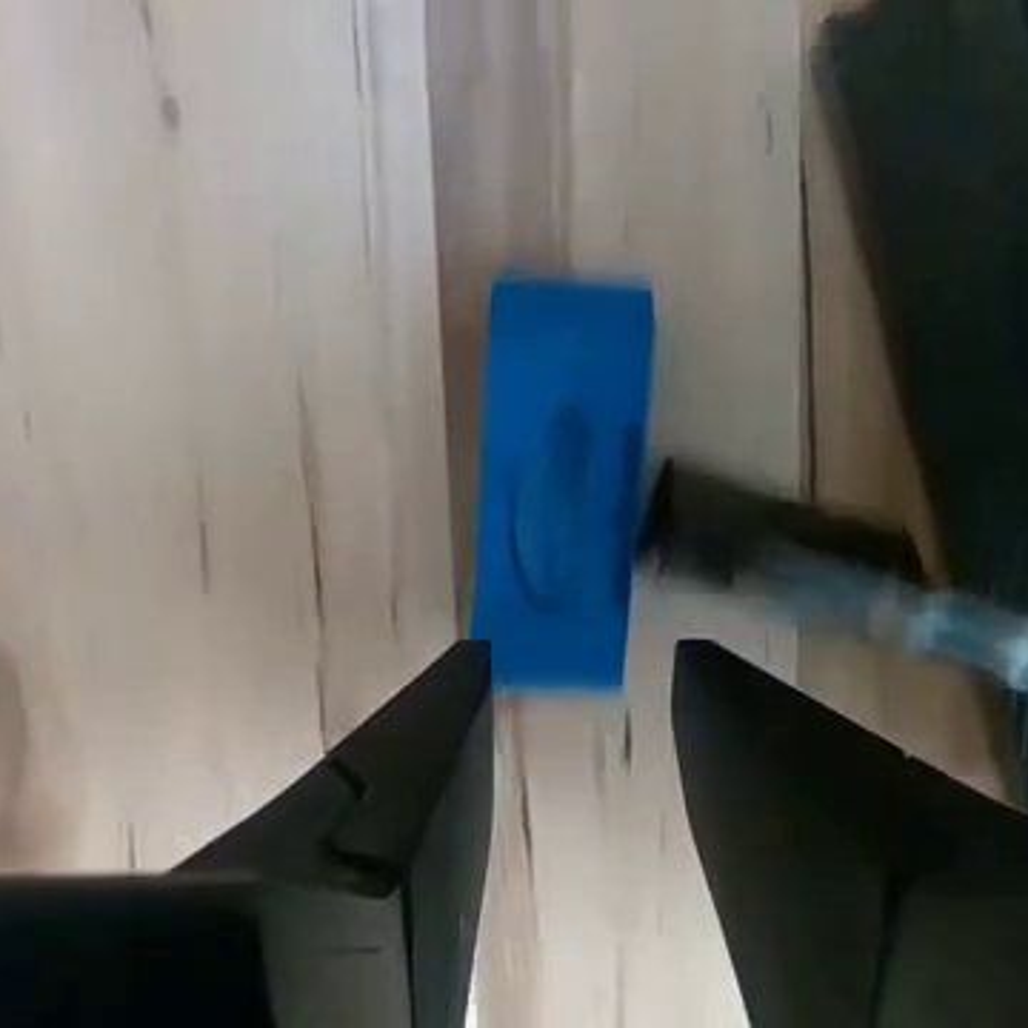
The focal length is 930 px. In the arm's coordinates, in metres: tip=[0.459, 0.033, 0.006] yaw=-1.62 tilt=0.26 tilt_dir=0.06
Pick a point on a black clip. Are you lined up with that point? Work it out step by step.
Black clip: pixel (723, 526)
Where the gripper would land: (593, 667)
Error right in the image: about 0.015 m
Error up in the image: about 0.017 m
Image right, in the arm's axes = (cos(yaw), sin(yaw)) = (cos(-1.62), sin(-1.62)) = (-0.049, -0.999)
Image up, in the arm's axes = (-sin(yaw), cos(yaw)) = (0.999, -0.049)
Move = error right * image right + error up * image up = 0.015 * (-0.049, -0.999) + 0.017 * (0.999, -0.049) = (0.016, -0.016) m
Goal = tip + move = (0.459, 0.033) + (0.016, -0.016) = (0.475, 0.017) m
Distance to move = sqrt(0.016^2 + (-0.016)^2) = 0.023 m
Lined up (within 0.02 m)? 0.023 >= 0.02, so no
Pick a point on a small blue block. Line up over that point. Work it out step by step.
Small blue block: pixel (561, 478)
Where the gripper would land: (593, 667)
Error right in the image: about -0.004 m
Error up in the image: about 0.023 m
Image right, in the arm's axes = (cos(yaw), sin(yaw)) = (cos(-1.62), sin(-1.62)) = (-0.049, -0.999)
Image up, in the arm's axes = (-sin(yaw), cos(yaw)) = (0.999, -0.049)
Move = error right * image right + error up * image up = -0.004 * (-0.049, -0.999) + 0.023 * (0.999, -0.049) = (0.023, 0.003) m
Goal = tip + move = (0.459, 0.033) + (0.023, 0.003) = (0.482, 0.036) m
Distance to move = sqrt(0.023^2 + 0.003^2) = 0.023 m
Lined up before moving (within 0.02 m)? 0.023 >= 0.02, so no
